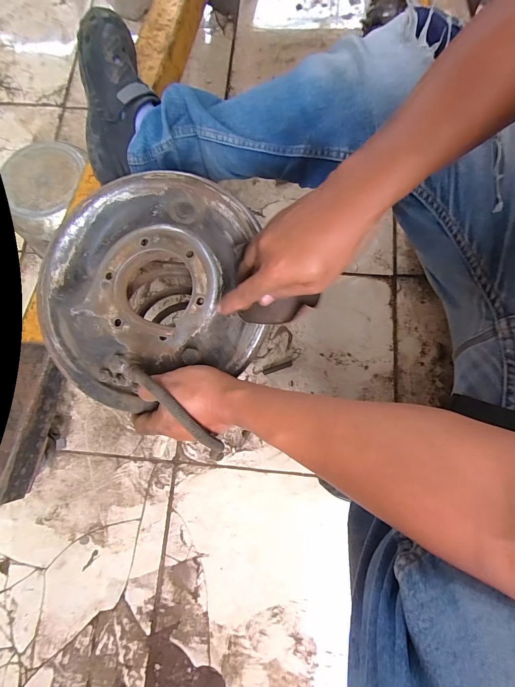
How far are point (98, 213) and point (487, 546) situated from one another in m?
0.451

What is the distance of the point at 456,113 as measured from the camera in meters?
0.230

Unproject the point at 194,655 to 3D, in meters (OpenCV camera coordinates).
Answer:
(-0.104, 0.514, 0.536)

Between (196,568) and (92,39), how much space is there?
2.745ft

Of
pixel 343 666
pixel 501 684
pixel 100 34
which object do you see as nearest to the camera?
pixel 501 684

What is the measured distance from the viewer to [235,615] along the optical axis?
0.547m

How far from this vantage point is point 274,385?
2.071ft

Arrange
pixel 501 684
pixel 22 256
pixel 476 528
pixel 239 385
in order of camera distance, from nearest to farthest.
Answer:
pixel 501 684 → pixel 476 528 → pixel 239 385 → pixel 22 256

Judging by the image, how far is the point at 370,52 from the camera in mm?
365

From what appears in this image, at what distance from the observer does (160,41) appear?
1.997 ft

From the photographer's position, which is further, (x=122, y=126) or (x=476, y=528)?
(x=122, y=126)

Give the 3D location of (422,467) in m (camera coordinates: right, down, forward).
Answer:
(0.095, 0.072, 0.188)

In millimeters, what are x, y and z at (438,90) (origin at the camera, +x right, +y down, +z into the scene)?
(131, -183, 235)

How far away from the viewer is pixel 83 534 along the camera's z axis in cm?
57.6

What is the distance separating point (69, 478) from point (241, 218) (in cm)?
55.9

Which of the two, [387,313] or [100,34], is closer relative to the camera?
[100,34]

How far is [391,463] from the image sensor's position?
19.7 centimetres

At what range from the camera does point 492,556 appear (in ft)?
0.527

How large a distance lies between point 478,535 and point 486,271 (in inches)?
9.89

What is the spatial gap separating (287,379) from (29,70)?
98.0 centimetres

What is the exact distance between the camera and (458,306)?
36.4cm

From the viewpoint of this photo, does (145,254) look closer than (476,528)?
No

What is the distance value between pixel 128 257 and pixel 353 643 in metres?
0.405
